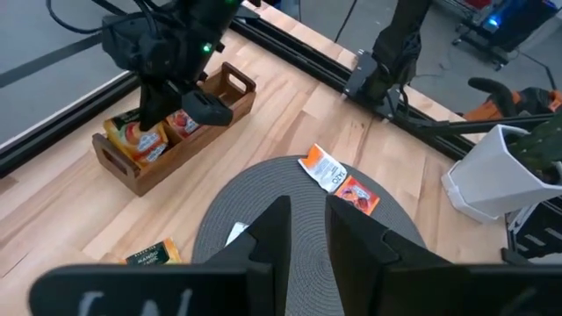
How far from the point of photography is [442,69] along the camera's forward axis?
2.872m

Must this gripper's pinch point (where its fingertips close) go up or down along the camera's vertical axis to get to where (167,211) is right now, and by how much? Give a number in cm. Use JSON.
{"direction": "down", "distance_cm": 4.9}

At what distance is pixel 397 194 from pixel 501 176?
167 mm

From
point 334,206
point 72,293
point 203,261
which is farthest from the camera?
point 203,261

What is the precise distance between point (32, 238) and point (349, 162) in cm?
46.1

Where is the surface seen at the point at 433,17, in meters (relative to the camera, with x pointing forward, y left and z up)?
(3.654, -1.948, 1.854)

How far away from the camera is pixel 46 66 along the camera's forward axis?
143.1cm

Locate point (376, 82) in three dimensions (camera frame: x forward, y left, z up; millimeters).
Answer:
(596, -195, 163)

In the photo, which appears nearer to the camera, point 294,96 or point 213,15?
point 213,15

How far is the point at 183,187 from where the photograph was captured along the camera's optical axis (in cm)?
40.0

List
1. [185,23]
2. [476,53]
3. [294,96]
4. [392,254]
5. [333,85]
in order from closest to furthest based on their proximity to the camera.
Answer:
[392,254], [185,23], [294,96], [333,85], [476,53]

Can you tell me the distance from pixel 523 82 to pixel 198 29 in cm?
436.2

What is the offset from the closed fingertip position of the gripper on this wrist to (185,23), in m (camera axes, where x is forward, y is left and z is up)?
(0.180, 0.110, 0.160)

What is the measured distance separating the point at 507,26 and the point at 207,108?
166.55 inches

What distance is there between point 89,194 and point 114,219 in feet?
0.158

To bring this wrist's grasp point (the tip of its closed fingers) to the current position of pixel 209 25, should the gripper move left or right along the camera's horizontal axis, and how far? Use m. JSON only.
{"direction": "left", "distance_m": 0.088}

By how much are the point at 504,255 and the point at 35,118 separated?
172.6 cm

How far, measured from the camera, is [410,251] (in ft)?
0.207

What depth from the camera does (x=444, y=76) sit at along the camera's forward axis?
9.194 feet

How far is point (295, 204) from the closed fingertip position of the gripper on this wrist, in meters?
0.333

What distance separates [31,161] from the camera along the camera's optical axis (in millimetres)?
355

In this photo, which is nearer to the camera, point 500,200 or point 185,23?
point 185,23

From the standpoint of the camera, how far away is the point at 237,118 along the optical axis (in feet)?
1.622

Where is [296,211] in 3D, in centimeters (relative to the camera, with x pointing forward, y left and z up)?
(43.3, -2.0, -7.7)

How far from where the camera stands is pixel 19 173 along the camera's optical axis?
344 mm

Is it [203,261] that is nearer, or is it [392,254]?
[392,254]

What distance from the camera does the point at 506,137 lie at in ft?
1.661
